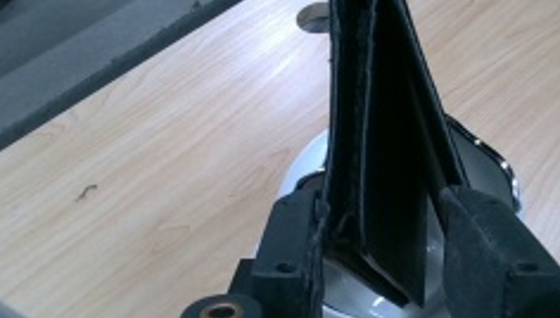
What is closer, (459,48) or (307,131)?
(307,131)

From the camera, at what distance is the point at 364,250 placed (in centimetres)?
12.7

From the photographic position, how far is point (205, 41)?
512 mm

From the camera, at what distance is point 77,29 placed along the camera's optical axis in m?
1.528

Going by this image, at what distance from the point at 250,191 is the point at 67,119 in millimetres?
190

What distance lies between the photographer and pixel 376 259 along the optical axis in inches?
5.36

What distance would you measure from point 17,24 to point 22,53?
0.140m

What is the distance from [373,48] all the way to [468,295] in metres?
0.085

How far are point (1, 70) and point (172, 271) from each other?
1.328 meters

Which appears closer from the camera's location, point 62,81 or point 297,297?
point 297,297

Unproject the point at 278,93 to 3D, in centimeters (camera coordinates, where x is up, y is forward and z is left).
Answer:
(5.6, 45.3, -0.1)

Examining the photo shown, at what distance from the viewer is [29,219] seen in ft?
1.346

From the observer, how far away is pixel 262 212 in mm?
379

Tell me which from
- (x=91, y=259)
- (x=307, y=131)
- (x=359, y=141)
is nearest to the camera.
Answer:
(x=359, y=141)

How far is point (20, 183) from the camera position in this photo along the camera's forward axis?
0.435 metres

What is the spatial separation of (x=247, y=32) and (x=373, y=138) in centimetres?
39.1

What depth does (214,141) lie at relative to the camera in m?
0.430

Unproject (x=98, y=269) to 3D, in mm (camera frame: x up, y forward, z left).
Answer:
(-79, 371, 127)

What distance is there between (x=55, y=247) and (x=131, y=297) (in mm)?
79

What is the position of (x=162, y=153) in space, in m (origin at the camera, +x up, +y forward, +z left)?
(0.004, 0.431, 0.094)

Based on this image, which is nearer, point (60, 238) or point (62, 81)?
point (60, 238)

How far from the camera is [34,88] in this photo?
4.598 ft

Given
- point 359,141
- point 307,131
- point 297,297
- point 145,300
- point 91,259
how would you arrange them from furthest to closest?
point 307,131
point 91,259
point 145,300
point 359,141
point 297,297
